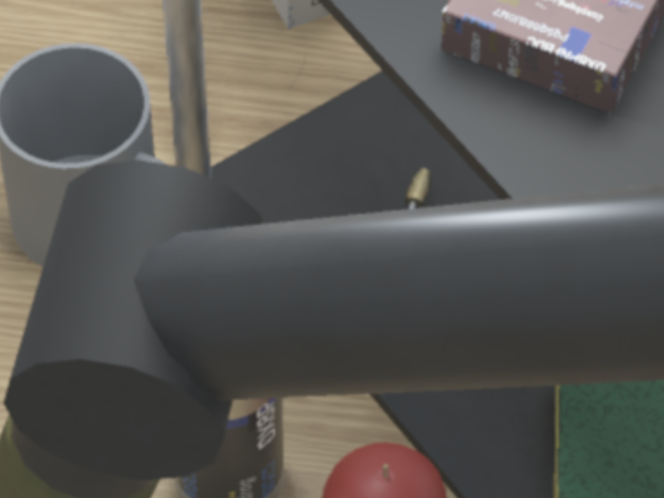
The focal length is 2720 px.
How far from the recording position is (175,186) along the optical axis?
965 mm

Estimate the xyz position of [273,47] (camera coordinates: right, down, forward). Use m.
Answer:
(-0.035, -0.122, 1.645)

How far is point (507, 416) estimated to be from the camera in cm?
148.5

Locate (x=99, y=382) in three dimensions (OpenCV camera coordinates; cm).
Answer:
(-8.0, 4.6, 93.5)

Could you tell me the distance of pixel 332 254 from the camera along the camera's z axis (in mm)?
886

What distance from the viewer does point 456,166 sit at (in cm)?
158.1

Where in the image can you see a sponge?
(614, 457)

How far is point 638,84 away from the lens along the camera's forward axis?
124.5 cm

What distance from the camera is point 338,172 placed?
5.179 ft

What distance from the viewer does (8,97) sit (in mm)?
1509

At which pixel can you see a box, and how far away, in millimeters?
[557, 9], 1233 millimeters

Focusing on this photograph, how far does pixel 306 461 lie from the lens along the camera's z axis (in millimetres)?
1481
